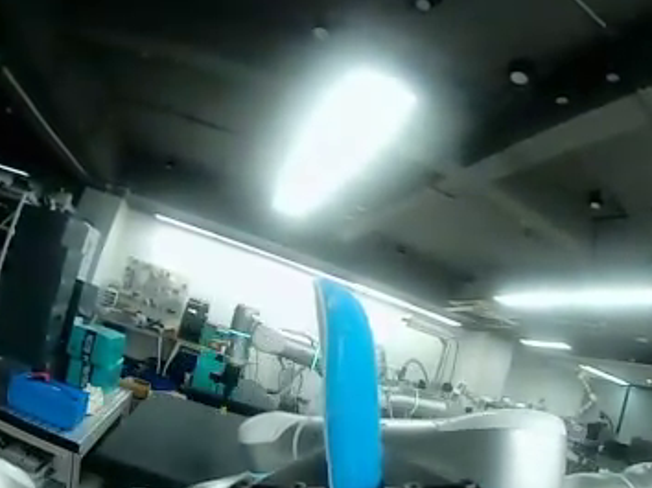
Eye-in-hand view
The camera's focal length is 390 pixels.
Q: If you stretched a string from pixel (610, 190) straight to pixel (385, 264), how long would it be? Answer in feet. Just the number.
A: 8.4
Q: Give me the depth of pixel (385, 264). Answer in feet. Just the number.
A: 13.6
Q: How far is it from pixel (558, 461) over to pixel (227, 247)? Answer in feet. Just the number.
A: 13.3
Q: What depth does the camera see pixel (227, 247) at? Answer in feet. Just the number.
A: 13.5
Q: hey which is further back, pixel (424, 188) or pixel (439, 30)
A: pixel (424, 188)
Q: Give me the difference in range between pixel (540, 387) and pixel (558, 461), the first being farther. Answer in feet. Just the number.
A: 12.7
